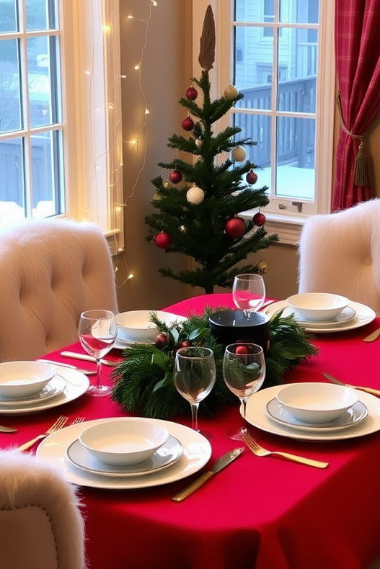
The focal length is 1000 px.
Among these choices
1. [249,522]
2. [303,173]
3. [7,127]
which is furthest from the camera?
[303,173]

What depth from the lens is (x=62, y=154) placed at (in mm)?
4014

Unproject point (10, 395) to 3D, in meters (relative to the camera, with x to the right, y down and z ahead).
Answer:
(-0.37, 0.23, 2.08)

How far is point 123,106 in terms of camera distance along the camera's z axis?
410cm

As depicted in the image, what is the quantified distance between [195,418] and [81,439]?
22cm

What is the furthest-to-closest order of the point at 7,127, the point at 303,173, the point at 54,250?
the point at 303,173
the point at 7,127
the point at 54,250

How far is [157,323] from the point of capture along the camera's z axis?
2211mm

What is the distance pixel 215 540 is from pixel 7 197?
2384 mm

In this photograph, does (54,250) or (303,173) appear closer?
(54,250)

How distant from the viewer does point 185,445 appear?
1868 mm

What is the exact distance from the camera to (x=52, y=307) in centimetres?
280

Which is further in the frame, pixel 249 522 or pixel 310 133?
pixel 310 133

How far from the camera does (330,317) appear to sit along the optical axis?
255 cm

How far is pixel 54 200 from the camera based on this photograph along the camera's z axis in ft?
13.2

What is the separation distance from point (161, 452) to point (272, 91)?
2.84 metres

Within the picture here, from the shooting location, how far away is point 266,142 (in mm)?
4471

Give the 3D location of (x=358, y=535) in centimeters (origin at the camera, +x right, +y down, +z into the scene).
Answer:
(31, 46, 185)

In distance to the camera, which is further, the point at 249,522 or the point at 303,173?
the point at 303,173

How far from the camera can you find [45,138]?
391cm

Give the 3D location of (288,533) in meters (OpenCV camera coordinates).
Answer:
(0.16, 0.40, 1.63)

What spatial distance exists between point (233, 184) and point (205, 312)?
1.61 metres

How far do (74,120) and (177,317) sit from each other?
67.4 inches

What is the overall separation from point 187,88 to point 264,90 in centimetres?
38
